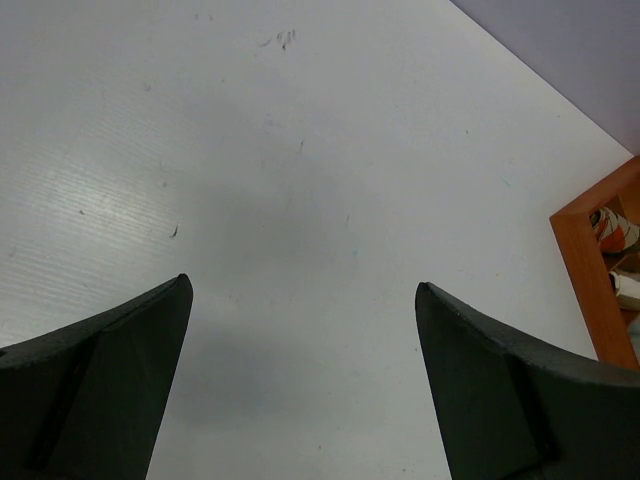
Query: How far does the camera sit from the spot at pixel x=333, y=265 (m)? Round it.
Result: Approx. 0.39m.
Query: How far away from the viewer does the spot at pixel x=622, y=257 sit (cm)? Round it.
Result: Approx. 52cm.
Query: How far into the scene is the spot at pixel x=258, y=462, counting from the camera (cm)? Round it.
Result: Approx. 35cm.
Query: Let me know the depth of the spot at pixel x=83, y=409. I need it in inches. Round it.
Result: Approx. 3in.
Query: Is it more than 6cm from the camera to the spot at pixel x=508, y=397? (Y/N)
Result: Y.
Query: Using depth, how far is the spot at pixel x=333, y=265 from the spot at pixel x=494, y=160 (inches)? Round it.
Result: Approx. 10in.
